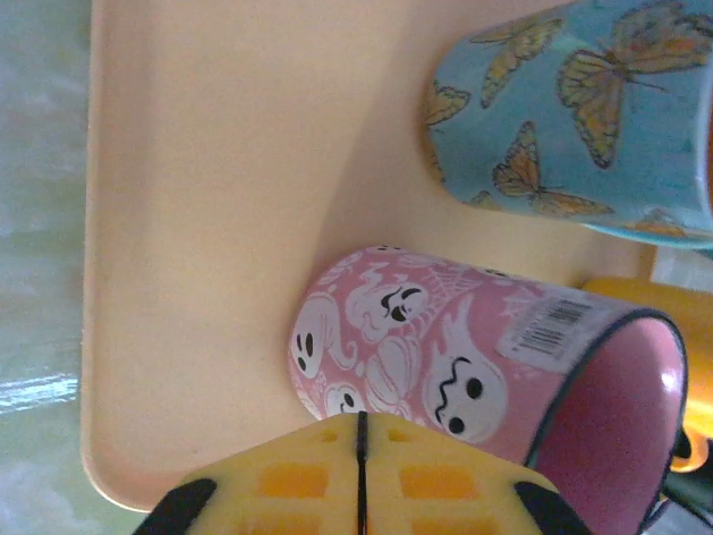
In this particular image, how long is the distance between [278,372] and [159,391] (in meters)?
0.047

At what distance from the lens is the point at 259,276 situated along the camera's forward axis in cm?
17.6

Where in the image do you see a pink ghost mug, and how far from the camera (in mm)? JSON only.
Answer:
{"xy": [449, 359], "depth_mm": 118}

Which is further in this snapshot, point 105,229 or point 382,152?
point 382,152

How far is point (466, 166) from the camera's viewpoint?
190 millimetres

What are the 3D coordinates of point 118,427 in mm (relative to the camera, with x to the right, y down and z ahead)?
(-83, 56, 155)

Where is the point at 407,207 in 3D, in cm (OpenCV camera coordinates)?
(2.4, -2.8, 21.1)

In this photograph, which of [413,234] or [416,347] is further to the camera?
[413,234]

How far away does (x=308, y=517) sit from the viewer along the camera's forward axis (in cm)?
5.7

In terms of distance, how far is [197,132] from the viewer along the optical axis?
153mm

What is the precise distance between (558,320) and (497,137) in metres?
0.086

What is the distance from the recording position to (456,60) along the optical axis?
0.190 m

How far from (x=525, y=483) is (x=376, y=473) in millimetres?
21

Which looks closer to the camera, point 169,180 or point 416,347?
point 416,347

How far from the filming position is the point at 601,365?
14.6cm

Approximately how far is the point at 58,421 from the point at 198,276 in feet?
0.218

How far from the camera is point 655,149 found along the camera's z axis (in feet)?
0.411

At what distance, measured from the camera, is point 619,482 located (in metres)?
0.146
